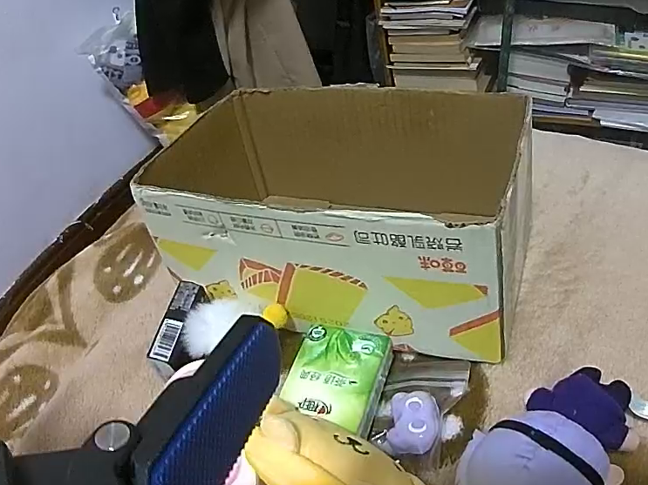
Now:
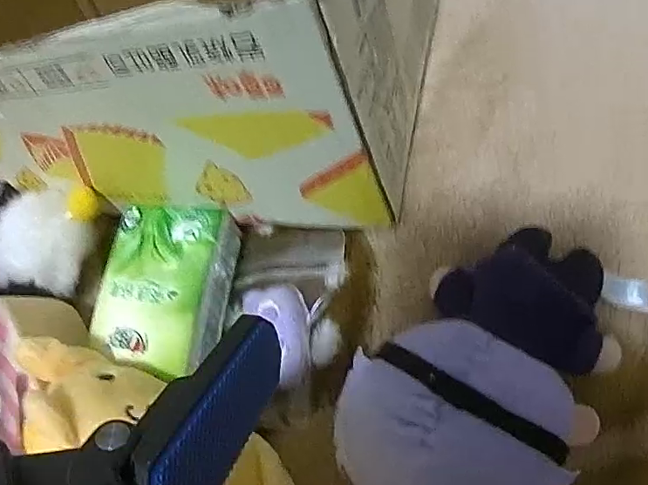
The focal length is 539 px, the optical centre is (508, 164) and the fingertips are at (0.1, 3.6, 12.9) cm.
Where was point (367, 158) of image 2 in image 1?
[500, 316]
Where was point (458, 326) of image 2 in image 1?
[545, 412]
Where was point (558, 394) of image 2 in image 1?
[601, 455]
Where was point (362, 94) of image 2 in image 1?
[506, 279]
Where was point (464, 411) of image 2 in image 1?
[551, 451]
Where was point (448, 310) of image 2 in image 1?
[537, 407]
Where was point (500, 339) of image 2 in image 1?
[570, 420]
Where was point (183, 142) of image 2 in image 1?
[383, 290]
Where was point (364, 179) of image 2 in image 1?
[494, 329]
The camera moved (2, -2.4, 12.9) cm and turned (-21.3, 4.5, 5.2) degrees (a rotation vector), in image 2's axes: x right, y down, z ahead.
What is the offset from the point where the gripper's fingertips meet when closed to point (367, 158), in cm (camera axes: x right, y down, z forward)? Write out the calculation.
Same point in image 1: (500, 316)
Lens distortion: small
Corrected for the turn = (500, 316) rotated by (21.3, -4.5, -5.2) degrees = (462, 114)
Parallax in x = 462 - 367 = 95 px
Pixels from centre = 462 - 508 = -46 px
Depth = (focal length * move right - pixels from centre * move ahead) / parallax = (539 * 2 - (-46) * 12.9) / 95 = (1078 - (-593.4)) / 95 = 1671.4 / 95 = 17.6 cm
Right of the camera = (x - centre x) * depth / focal length = (367 - 508) * 17.6 / 539 = -4.6 cm
Down from the camera = (y - centre y) * depth / focal length = (158 - 164) * 17.6 / 539 = -0.2 cm
From the fingertips = (right, down, depth) - fingertips = (-4.6, -0.2, 17.6) - (0.1, 3.6, 12.9) = (-4.7, -3.8, 4.7) cm
Would the fingertips close on that exact spot? no
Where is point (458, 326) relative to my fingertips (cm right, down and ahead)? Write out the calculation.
Same point in image 1: (545, 412)
Lens distortion: too large to triangulate
Depth by eye ≈ 15.5 cm
Right of the camera ≈ -1.5 cm
Down from the camera ≈ 4.8 cm
From the fingertips = (right, down, depth) - fingertips = (-1.5, 4.8, 15.5) - (0.1, 3.6, 12.9) = (-1.6, 1.2, 2.6) cm
Would the fingertips close on that exact spot? no
